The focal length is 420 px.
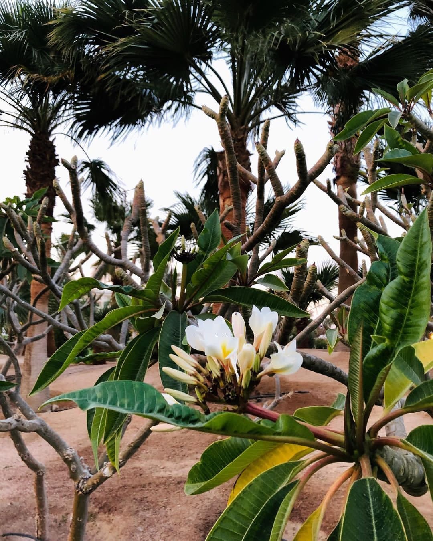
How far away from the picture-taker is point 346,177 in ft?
23.6

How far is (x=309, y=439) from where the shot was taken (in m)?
0.55

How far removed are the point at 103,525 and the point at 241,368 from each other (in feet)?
8.04

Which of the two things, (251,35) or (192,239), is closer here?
(251,35)

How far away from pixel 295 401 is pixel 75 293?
4630mm

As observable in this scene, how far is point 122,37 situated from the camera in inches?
195

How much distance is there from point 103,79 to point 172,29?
1492 mm

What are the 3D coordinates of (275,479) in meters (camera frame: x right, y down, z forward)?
(0.09, 0.31, 0.63)

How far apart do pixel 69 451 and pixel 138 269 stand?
0.93 metres

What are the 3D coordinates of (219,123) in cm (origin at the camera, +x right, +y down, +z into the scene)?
(1, -42, 120)

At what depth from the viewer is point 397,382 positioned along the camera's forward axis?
639 millimetres

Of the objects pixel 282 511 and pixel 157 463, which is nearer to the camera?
pixel 282 511

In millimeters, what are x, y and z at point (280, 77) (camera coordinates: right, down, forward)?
(709, -2137, 4684)

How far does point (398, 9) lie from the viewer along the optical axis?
4.60 m

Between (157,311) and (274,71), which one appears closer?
(157,311)

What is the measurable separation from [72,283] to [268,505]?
2.07 feet

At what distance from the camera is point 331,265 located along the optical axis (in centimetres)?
795

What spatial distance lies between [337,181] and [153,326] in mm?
6955

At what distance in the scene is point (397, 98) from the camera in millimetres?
4812

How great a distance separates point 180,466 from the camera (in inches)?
132

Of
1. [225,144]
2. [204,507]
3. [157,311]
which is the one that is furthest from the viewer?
[204,507]

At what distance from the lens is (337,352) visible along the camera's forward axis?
7207 mm

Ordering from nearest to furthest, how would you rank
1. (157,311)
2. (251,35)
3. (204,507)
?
1. (157,311)
2. (204,507)
3. (251,35)
